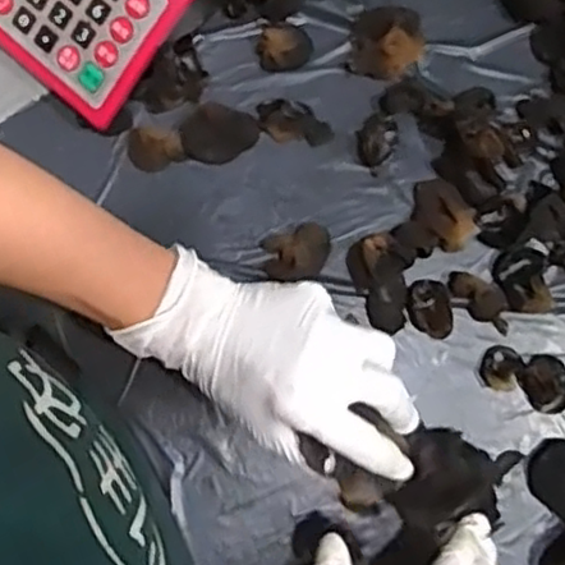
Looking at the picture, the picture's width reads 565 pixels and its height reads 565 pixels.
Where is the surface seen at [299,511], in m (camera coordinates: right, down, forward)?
(0.009, 0.123, 0.481)

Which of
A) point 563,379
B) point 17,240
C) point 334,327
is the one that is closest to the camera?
point 17,240

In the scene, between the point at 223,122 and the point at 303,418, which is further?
the point at 223,122

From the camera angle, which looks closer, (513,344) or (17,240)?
(17,240)

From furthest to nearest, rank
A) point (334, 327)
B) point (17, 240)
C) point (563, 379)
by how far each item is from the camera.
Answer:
point (563, 379), point (334, 327), point (17, 240)

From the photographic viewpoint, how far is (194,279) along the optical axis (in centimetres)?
43.6

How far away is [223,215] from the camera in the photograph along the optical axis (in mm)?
499

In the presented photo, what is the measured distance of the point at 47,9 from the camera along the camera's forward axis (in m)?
0.45

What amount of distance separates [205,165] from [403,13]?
15.8 centimetres

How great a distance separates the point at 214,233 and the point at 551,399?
215mm

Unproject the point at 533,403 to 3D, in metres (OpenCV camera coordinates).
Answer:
(0.143, 0.066, 0.491)

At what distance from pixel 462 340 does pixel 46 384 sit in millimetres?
247

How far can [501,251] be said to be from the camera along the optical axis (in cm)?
49.2

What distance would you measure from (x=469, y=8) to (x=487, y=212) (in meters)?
0.14

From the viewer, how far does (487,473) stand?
481 millimetres

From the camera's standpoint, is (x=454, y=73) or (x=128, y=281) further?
(x=454, y=73)

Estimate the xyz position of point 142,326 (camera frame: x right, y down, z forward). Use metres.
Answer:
(-0.070, 0.020, 0.417)

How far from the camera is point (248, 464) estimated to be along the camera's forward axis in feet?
1.59

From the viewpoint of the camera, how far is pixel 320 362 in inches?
16.37

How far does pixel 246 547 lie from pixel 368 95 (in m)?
0.27

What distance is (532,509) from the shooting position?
490mm

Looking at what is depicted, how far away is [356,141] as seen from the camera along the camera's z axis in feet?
1.64

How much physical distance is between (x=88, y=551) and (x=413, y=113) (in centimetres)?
31.3
